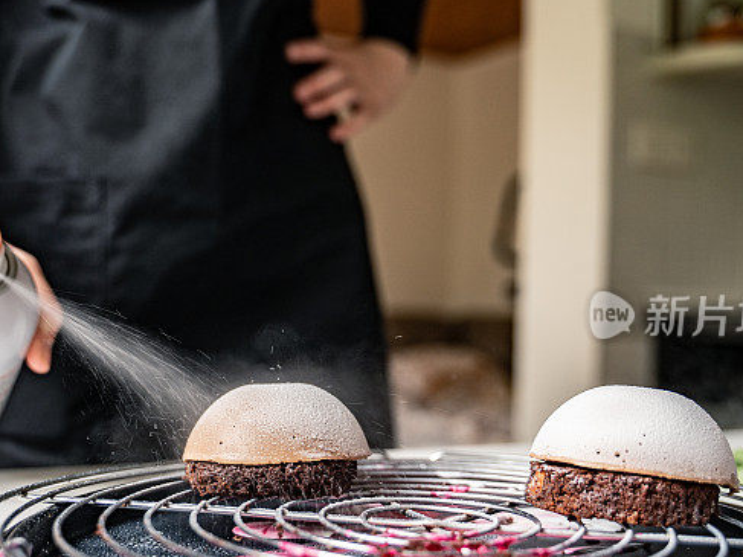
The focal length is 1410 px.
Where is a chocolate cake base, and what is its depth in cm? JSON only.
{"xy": [620, 496], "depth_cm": 54.4}
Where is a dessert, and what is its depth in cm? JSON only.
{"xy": [630, 458], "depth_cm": 54.0}
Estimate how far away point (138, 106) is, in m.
0.810
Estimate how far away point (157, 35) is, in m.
0.807
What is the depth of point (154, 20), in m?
0.808
